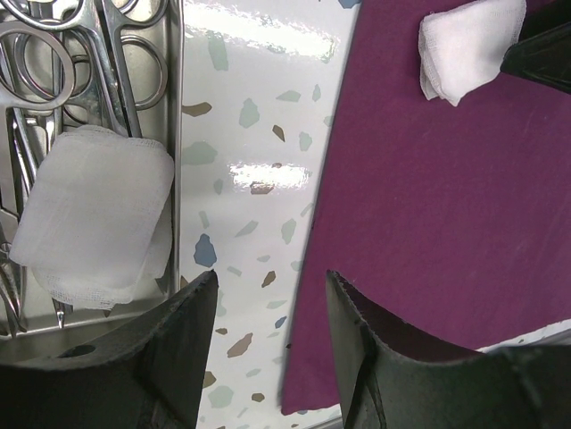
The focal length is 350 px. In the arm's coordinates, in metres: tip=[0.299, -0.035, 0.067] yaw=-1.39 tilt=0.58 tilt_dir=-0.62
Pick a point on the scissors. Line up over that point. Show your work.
Scissors: at (95, 18)
Where the gripper would land: (231, 220)
Offset right in the picture ≈ -0.048 m
Offset up in the picture ≈ 0.096 m
Picture right, in the arm's axes = (cos(yaw), sin(yaw)) = (cos(-1.39), sin(-1.39)) = (0.180, -0.984)
Picture up, in the arm's axes = (-sin(yaw), cos(yaw)) = (0.984, 0.180)
Move = offset right × picture right + offset up × picture up = -0.048 × (0.180, -0.984) + 0.096 × (0.984, 0.180) = (0.086, 0.065) m
New position = tip + move = (0.299, -0.035) + (0.086, 0.065) = (0.385, 0.030) m
Length of the move = √(0.086² + 0.065²) = 0.108 m
Lined up before the move (within 0.02 m)? 0.108 ≥ 0.02, so no
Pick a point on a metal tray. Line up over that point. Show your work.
Metal tray: at (45, 339)
Where the gripper would land: (231, 220)
Offset right in the picture ≈ -0.100 m
Offset up in the picture ≈ -0.043 m
Picture right, in the arm's axes = (cos(yaw), sin(yaw)) = (cos(-1.39), sin(-1.39)) = (0.180, -0.984)
Picture up, in the arm's axes = (-sin(yaw), cos(yaw)) = (0.984, 0.180)
Move = offset right × picture right + offset up × picture up = -0.100 × (0.180, -0.984) + (-0.043) × (0.984, 0.180) = (-0.060, 0.091) m
New position = tip + move = (0.299, -0.035) + (-0.060, 0.091) = (0.239, 0.056) m
Length of the move = √((-0.060)² + 0.091²) = 0.109 m
Lined up before the move (within 0.02 m)? 0.109 ≥ 0.02, so no
